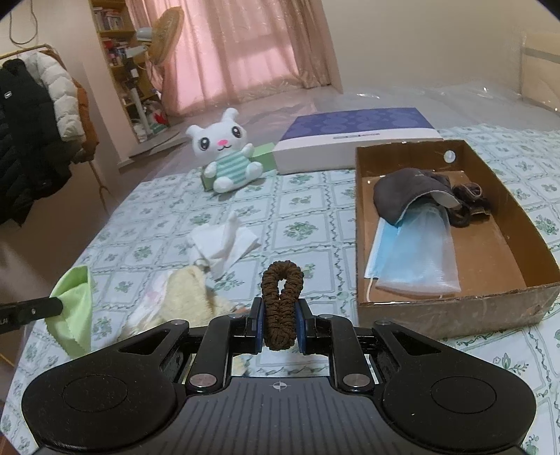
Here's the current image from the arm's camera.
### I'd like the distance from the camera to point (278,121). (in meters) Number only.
0.952

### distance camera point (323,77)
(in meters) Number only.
1.640

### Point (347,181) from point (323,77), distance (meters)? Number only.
1.614

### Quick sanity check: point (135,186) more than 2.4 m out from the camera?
No.

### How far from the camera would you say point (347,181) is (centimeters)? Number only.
47.5

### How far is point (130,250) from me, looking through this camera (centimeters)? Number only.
47.3

